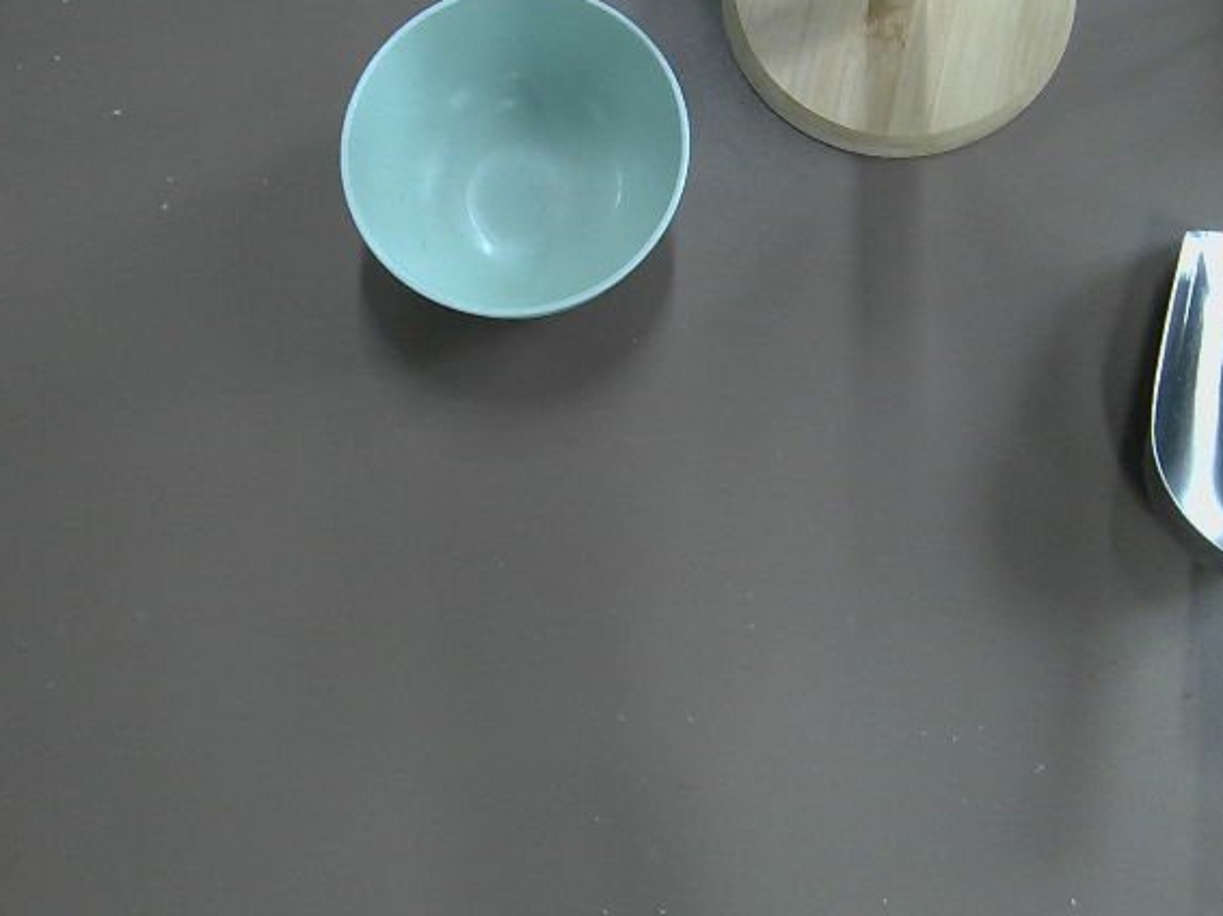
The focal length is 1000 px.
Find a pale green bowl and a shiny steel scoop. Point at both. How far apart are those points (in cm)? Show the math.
Pale green bowl: pixel (517, 139), depth ~ 43.1 cm
Shiny steel scoop: pixel (1213, 392), depth ~ 38.0 cm
Difference in the image plane ~ 29.0 cm
Depth difference = 43.1 - 38.0 = 5.1 cm
Distance = sqrt(difference in the image plane**2 + depth difference**2) = sqrt(29.0**2 + 5.1**2) = 29.4 cm
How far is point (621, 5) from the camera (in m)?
0.45
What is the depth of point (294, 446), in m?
0.43
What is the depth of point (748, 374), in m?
0.42
